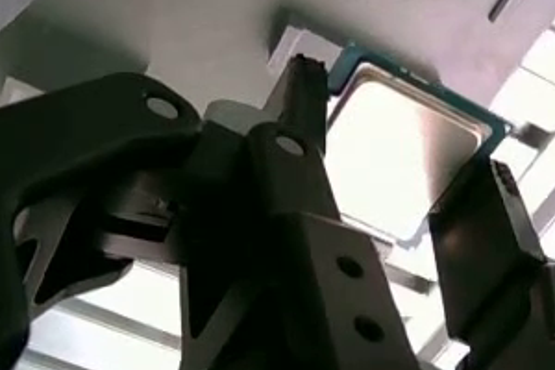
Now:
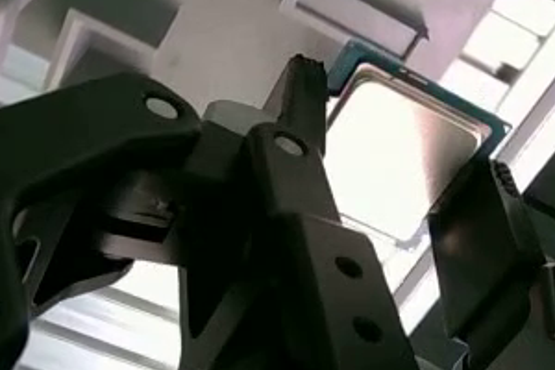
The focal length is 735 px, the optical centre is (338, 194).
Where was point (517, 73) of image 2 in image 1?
[547, 135]
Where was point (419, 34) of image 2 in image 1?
hidden
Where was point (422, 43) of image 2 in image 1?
hidden
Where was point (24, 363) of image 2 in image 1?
out of view
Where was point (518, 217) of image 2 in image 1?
on the gripper
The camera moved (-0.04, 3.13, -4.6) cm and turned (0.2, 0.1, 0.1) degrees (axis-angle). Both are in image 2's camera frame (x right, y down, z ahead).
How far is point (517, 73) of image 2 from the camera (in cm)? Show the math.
Same point in image 1: (547, 135)
Lens distortion: small
With the camera's turn undone = (547, 135) rotated by (-0.2, -0.1, -0.1) degrees = (545, 137)
Disparity in y = 137 - 73 = 64 px
Pixels from centre = 137 - 194 = -57 px
Depth = (focal length * move down - pixels from centre * move ahead) / disparity = (735 * 3.13 - (-57) * (-4.6)) / 64 = (2300.55 - 262.2) / 64 = 2038.35 / 64 = 31.8 cm
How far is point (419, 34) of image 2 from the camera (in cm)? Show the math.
Same point in image 1: hidden, so can't triangulate
Depth ≈ 28.7 cm
